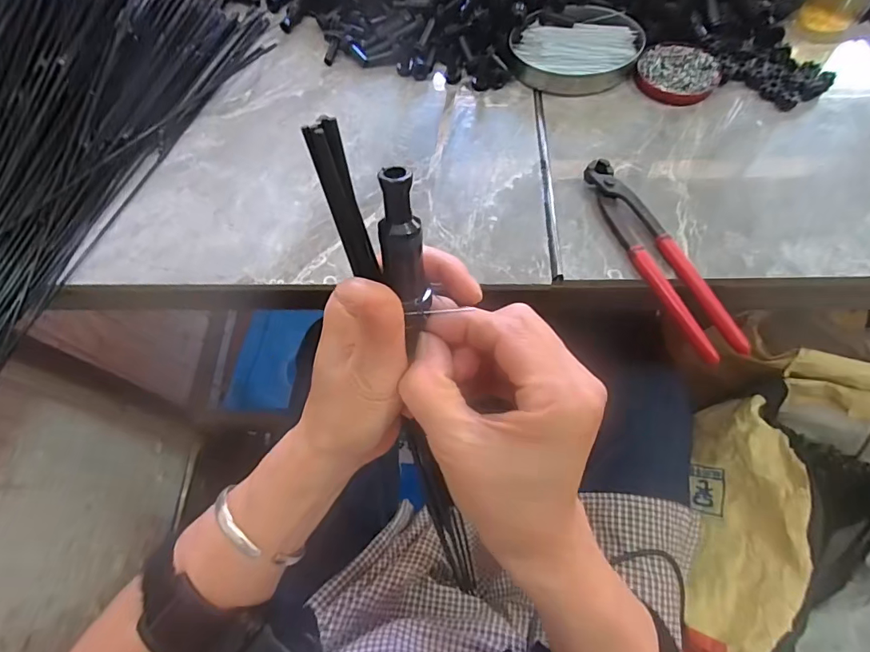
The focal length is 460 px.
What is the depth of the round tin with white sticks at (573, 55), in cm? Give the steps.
Endpoints: (507, 48), (644, 48)
Real size ~ 14.6 cm
Size in the image = 644 - 507 = 137 px
Distance from the camera = focal length * real size / size in the image = 460 * 14.6 / 137 = 49.0 cm
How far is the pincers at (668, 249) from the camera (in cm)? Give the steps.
Endpoints: (597, 158), (741, 354)
Real size ~ 20.6 cm
Size in the image = sqrt((741 - 597)**2 + (354 - 158)**2) = 243 px
Distance from the camera = focal length * real size / size in the image = 460 * 20.6 / 243 = 39.0 cm
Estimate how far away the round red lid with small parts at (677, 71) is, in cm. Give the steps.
Endpoints: (634, 75), (720, 75)
Real size ~ 8.9 cm
Size in the image = 720 - 634 = 86 px
Distance from the camera = focal length * real size / size in the image = 460 * 8.9 / 86 = 47.6 cm
